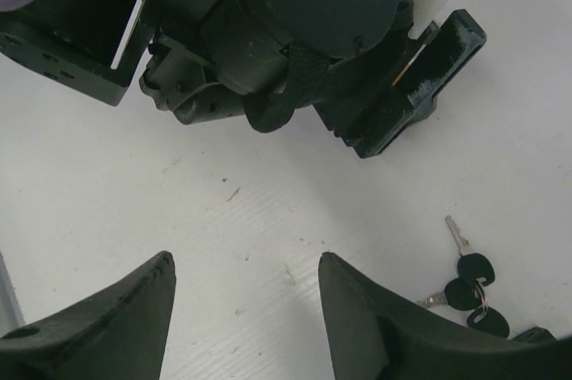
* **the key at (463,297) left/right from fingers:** Right 0.146 meters
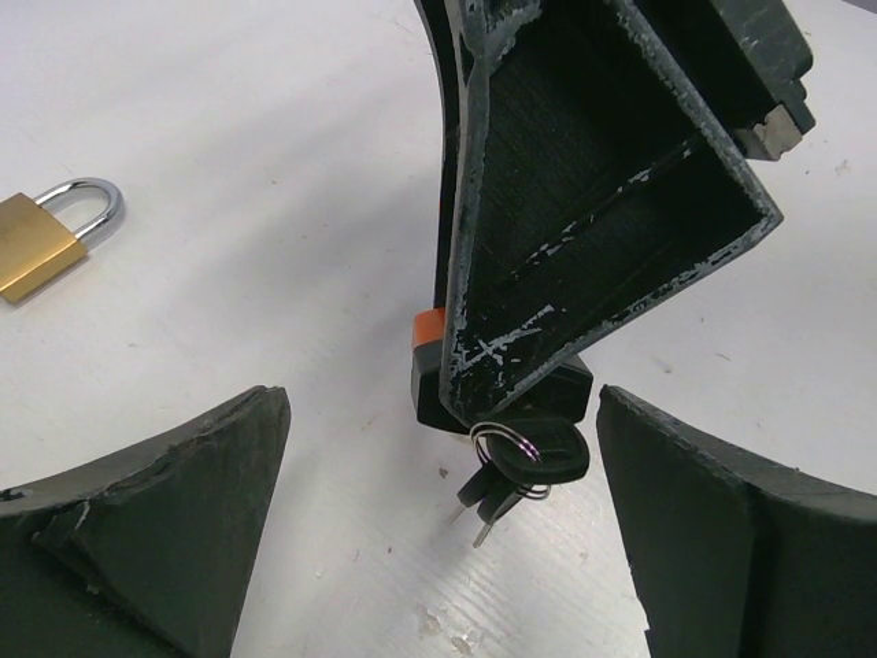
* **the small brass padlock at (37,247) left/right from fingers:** Left 0.182 meters
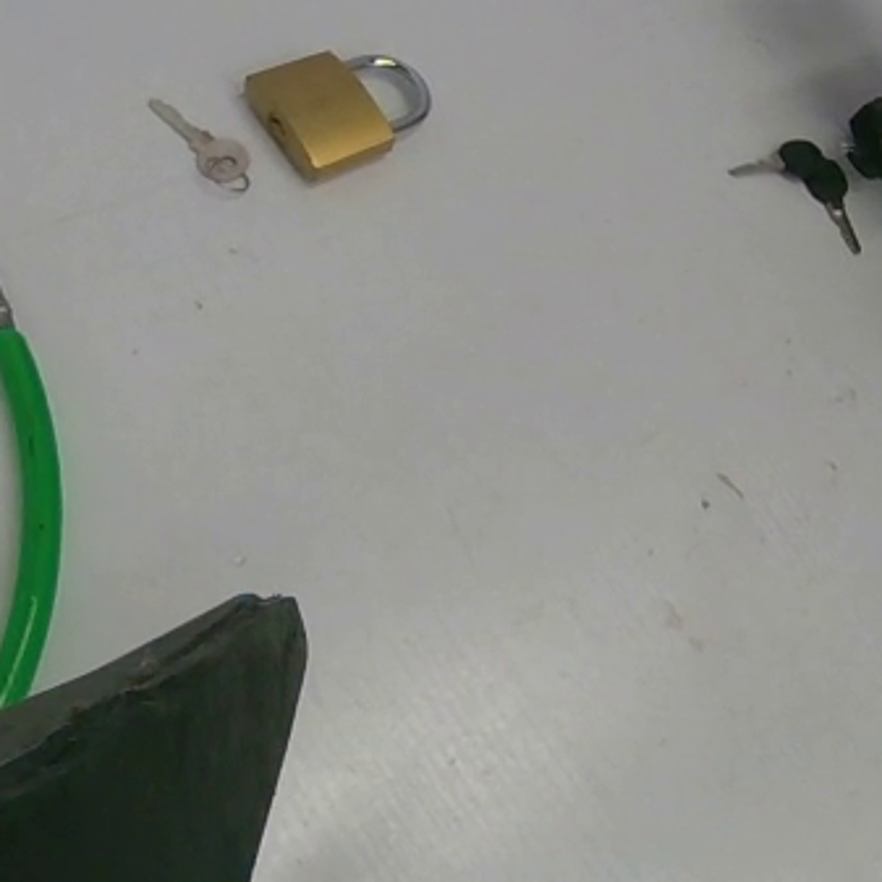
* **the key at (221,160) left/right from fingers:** Left 0.147 meters
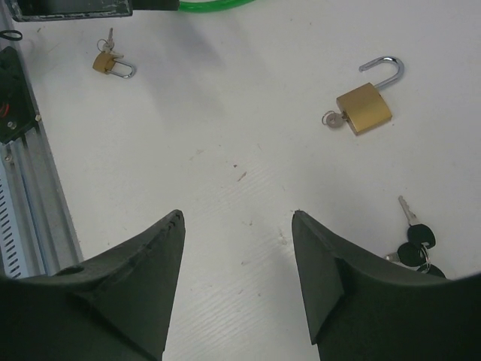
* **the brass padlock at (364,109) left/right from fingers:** Right 0.131 meters
